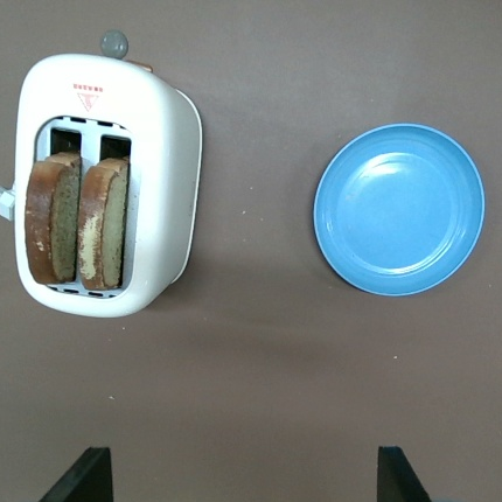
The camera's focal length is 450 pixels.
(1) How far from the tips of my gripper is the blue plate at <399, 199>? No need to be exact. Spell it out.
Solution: Forty-three centimetres
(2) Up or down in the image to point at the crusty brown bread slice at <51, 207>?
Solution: Up
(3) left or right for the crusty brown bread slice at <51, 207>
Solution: Left
